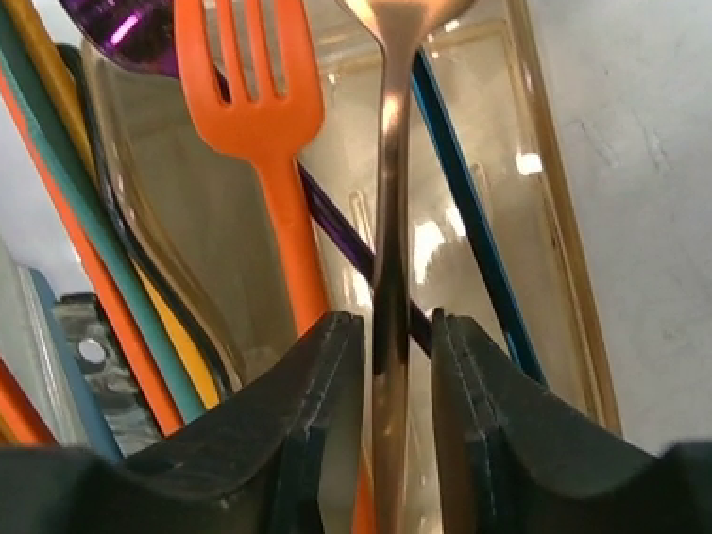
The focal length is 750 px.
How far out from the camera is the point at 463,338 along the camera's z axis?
122 millimetres

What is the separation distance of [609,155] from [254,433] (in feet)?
0.394

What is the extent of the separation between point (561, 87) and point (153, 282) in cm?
10.2

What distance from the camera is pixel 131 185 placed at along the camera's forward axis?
0.468 ft

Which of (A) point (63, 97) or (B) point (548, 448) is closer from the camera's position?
(B) point (548, 448)

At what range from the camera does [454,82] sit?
7.03 inches

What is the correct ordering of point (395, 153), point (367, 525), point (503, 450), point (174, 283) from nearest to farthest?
point (503, 450) < point (395, 153) < point (174, 283) < point (367, 525)

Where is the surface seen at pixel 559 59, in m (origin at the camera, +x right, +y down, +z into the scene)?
(0.048, -0.049, 0.171)

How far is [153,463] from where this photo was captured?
0.075 metres

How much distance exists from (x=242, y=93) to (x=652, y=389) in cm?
11.9

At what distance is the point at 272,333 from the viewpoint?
0.165m

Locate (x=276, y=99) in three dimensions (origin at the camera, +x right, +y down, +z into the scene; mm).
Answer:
(-13, -29, 126)

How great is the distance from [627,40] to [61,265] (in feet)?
0.443

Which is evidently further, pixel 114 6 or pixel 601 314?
pixel 601 314

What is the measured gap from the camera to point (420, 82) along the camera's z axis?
0.420ft

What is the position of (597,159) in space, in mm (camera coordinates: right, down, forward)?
(57, -26, 172)

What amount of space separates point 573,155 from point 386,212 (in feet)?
0.215

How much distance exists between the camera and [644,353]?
0.577ft

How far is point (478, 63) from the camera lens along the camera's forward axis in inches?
6.93

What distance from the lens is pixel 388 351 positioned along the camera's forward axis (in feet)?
0.466

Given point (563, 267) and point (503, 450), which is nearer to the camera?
point (503, 450)

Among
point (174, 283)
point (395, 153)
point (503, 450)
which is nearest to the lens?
point (503, 450)

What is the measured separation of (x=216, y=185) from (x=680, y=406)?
11.9 centimetres
